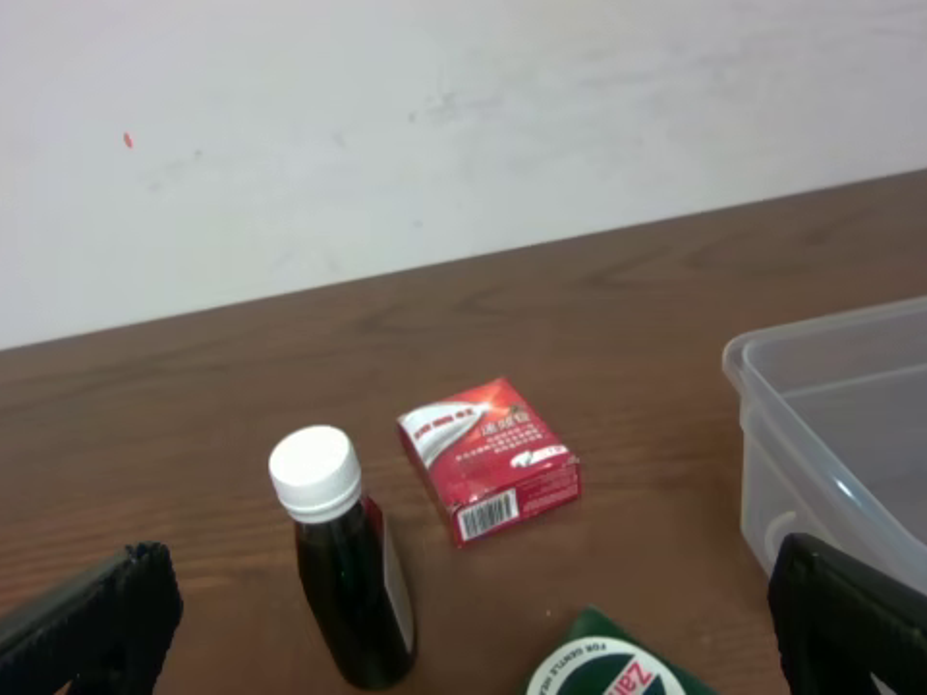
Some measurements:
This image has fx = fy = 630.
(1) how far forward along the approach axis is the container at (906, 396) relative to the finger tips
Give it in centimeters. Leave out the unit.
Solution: 17.1
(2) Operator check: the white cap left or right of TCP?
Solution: left
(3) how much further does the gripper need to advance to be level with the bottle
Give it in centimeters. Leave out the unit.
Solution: 10.0
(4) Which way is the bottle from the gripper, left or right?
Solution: left
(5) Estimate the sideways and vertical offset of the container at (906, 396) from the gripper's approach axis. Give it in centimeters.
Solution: 20.1 to the right; 7.0 down
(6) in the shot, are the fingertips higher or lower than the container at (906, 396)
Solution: lower
